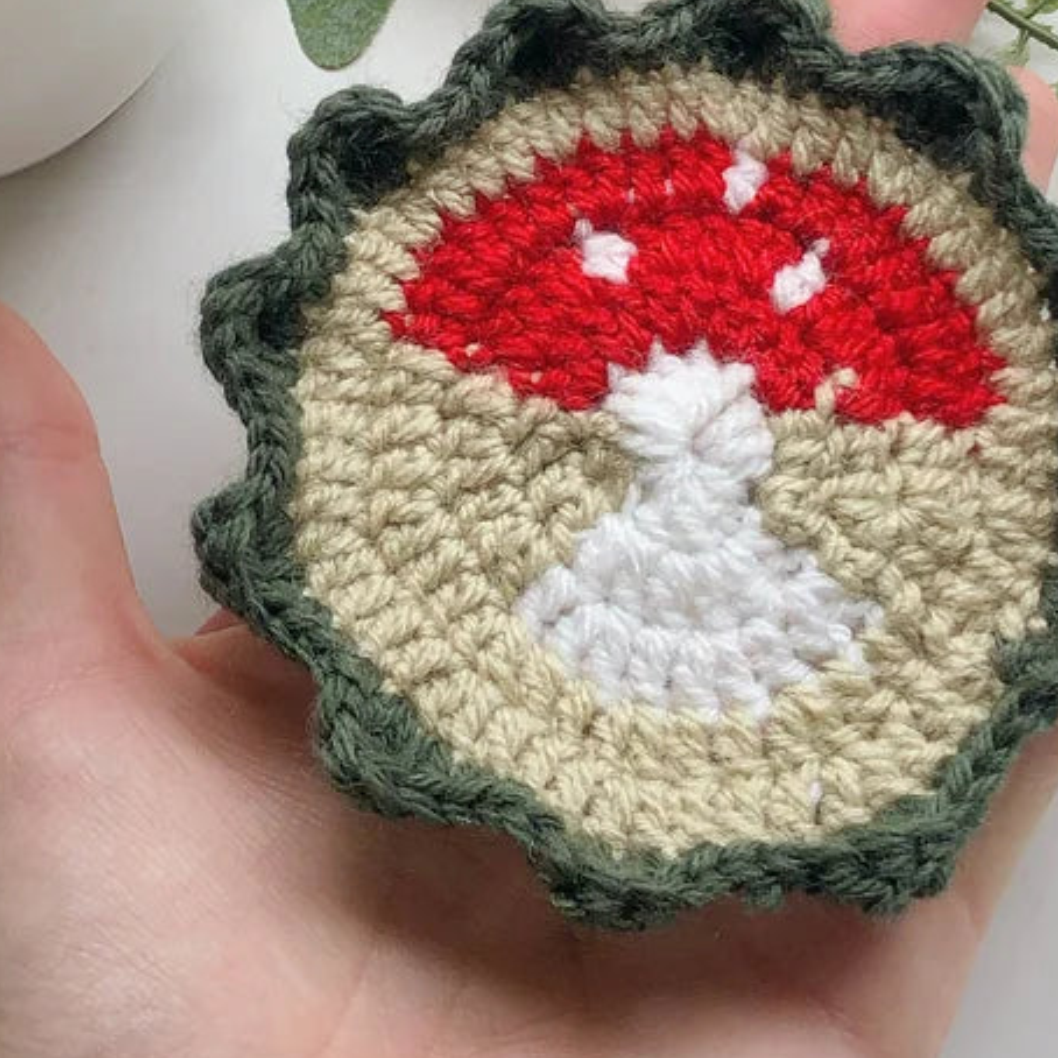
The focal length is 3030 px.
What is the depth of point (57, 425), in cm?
36.6
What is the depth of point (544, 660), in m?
0.341
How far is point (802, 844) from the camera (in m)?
0.329
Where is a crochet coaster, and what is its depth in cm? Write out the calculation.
Location: (686, 448)
Edge pixels: (301, 133), (1028, 735)
Span in the image = √((1028 − 301)² + (735 − 133)²) = 944 px
Real span ≈ 10.8 cm
Depth = focal length × real span ÷ span in the image = 3030 × 10.8 ÷ 944 = 34.7 cm
